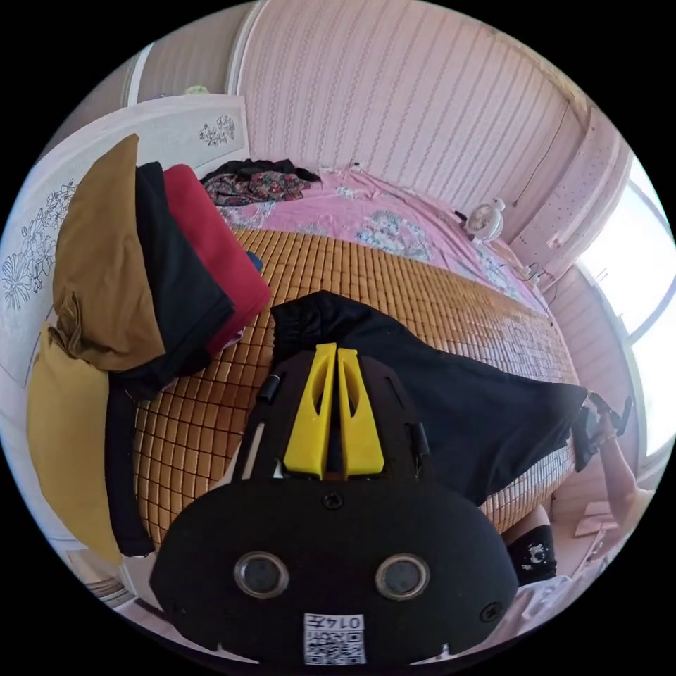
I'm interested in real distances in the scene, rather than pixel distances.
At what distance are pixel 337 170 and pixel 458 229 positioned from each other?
0.89 meters

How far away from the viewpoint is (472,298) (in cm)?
60.3

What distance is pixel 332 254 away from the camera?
0.53 m

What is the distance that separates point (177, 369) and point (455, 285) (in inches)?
30.74

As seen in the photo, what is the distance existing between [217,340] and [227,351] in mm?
80

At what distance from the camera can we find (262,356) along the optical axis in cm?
34.3

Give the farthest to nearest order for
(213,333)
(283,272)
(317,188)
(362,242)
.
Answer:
(317,188)
(362,242)
(283,272)
(213,333)

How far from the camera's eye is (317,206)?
2.261 feet

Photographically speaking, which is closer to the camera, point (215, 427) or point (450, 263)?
point (215, 427)

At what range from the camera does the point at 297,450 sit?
6.4 cm

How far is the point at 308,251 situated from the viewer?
0.52 meters

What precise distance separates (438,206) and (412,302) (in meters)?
1.17

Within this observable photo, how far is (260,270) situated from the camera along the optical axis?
16.65 inches

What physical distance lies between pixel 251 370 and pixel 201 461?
0.18 metres

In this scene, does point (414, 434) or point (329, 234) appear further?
point (329, 234)

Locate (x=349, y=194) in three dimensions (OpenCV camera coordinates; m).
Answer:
(0.047, -0.754, 0.834)

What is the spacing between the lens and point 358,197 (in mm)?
836

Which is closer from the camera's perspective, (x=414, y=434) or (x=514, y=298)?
(x=414, y=434)

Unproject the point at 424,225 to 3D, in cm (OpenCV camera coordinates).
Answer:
(41.8, -58.7, 82.9)

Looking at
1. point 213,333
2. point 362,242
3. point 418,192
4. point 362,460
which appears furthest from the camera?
point 418,192

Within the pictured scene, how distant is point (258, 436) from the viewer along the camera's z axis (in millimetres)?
66

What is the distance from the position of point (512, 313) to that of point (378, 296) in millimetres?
668

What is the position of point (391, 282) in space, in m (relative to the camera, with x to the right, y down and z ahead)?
(0.145, -0.172, 0.530)
